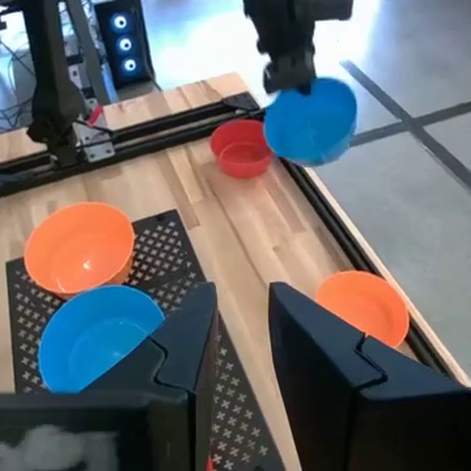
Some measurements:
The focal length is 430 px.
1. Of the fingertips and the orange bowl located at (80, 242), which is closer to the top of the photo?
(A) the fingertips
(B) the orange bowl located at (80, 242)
B
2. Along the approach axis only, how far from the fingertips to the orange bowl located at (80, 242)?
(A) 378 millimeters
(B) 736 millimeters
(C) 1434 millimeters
A
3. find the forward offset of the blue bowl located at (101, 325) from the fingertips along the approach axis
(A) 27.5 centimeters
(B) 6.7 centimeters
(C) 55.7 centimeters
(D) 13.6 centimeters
A
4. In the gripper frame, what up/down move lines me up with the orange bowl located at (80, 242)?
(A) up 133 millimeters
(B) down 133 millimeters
B
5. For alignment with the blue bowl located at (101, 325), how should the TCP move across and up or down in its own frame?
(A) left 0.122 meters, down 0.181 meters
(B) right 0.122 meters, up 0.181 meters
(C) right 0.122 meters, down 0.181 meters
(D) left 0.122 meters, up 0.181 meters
A
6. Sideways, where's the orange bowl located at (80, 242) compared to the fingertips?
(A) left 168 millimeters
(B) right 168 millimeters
A
